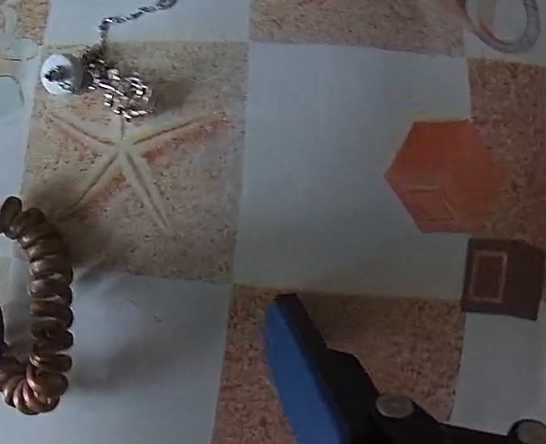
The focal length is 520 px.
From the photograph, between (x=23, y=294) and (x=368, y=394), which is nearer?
(x=368, y=394)

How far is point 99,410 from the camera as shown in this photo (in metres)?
0.130

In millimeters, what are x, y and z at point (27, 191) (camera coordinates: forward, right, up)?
(136, -71, 8)

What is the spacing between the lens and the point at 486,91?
0.137m

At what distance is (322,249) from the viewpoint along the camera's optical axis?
13.4cm

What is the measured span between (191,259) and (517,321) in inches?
3.65

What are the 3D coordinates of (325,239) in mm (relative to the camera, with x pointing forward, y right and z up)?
(134, 14, -5)

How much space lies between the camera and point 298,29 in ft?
0.459

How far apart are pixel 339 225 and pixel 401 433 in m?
0.066

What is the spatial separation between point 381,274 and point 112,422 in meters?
0.082

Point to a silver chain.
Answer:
[110,74]

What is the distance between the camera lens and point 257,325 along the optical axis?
13.2 centimetres

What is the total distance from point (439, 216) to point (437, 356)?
0.120 feet

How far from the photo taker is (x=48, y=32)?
0.141m

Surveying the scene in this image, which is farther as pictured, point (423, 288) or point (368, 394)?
point (423, 288)

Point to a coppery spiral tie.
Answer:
(12, 298)

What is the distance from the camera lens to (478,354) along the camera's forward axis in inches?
5.14

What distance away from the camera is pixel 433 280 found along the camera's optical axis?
133 mm
